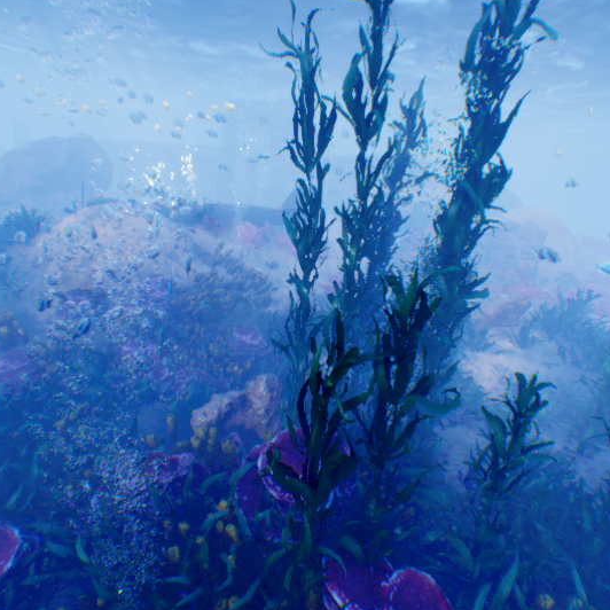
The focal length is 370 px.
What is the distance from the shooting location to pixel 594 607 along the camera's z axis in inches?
212

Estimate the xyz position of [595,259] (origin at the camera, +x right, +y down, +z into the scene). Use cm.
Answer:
(2131, -342, 2707)

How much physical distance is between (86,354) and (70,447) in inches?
93.2

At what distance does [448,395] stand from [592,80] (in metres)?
29.0

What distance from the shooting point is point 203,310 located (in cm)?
1201

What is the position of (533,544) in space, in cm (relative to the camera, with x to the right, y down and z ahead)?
(347, 361, 588)

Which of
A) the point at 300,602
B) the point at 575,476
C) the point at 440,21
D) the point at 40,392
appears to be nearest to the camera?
the point at 300,602

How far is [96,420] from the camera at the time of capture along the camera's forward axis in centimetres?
799

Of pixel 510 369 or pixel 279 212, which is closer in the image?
pixel 510 369

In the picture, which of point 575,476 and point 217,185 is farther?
point 217,185

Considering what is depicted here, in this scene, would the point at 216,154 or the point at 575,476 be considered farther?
the point at 216,154

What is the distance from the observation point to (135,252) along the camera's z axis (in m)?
11.8

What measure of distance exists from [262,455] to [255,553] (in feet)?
4.15

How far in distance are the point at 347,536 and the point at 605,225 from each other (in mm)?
69127

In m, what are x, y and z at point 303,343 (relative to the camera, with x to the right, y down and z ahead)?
(-0.04, 0.71, 7.09)

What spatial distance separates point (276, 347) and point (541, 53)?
2289 cm

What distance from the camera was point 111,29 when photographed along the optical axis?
22.7 m

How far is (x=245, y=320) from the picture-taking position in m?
13.0

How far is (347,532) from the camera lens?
15.6 ft

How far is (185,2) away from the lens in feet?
56.7

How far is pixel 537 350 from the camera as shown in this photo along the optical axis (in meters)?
11.9

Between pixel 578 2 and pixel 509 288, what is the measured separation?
11.6 m

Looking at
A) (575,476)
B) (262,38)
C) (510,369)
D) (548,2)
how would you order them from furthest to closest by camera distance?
(262,38) → (548,2) → (510,369) → (575,476)
